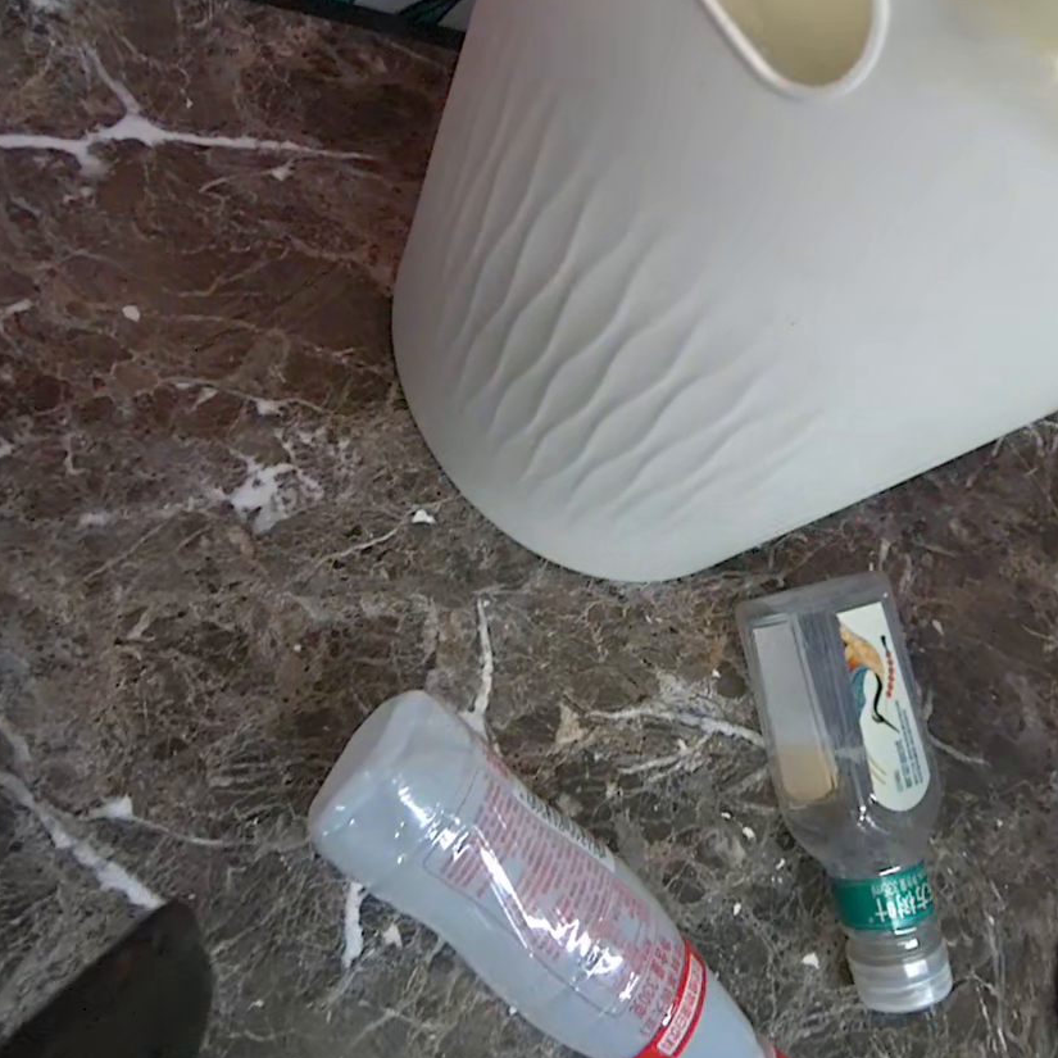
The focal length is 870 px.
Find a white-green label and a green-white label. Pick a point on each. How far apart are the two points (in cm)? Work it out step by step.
White-green label: pixel (885, 699), depth ≈ 35.6 cm
Green-white label: pixel (885, 903), depth ≈ 35.0 cm
Offset across the image ≈ 7.6 cm
Depth offset = 35.6 − 35.0 = 0.6 cm
Straight-line distance = √(offset across the image² + depth offset²) = √(7.6² + 0.6²) = 7.6 cm
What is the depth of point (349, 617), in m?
0.33
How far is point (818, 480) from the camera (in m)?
0.28
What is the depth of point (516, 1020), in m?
0.31
